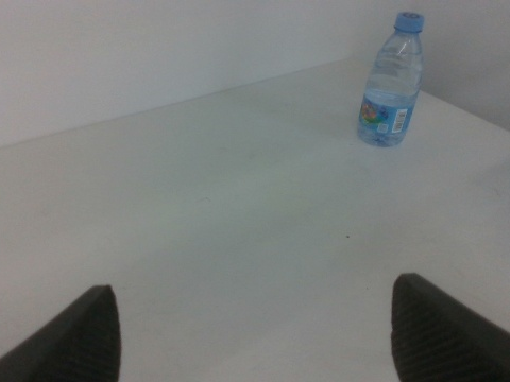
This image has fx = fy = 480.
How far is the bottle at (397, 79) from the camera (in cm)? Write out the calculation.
Actual size ≈ 6.0 cm
Edges: (370, 72), (418, 86)
Size in pixels = √((418 - 370)² + (86 - 72)²) = 50 px
Depth = focal length · actual size / size in pixels = 480 · 6.0 / 50 = 57.6 cm
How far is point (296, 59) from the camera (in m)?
0.806
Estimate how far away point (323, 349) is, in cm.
38.0
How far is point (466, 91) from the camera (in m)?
0.863
